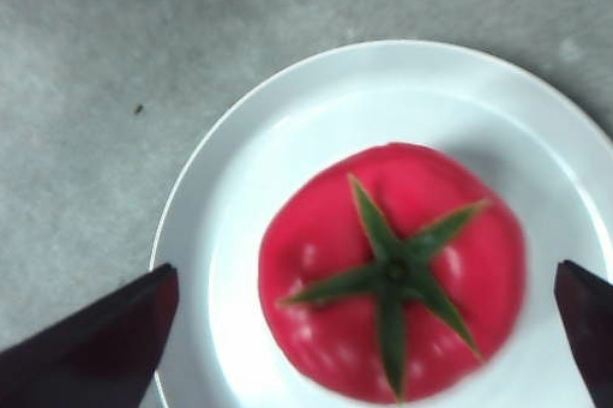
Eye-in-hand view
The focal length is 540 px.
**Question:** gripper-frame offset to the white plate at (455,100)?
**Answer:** Right 1.3 inches, up 0.6 inches, forward 3.9 inches

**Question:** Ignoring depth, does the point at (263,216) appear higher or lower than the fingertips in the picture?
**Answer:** Higher

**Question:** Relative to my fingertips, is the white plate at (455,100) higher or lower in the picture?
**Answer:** Higher

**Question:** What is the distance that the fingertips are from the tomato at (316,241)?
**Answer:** About 1.3 inches

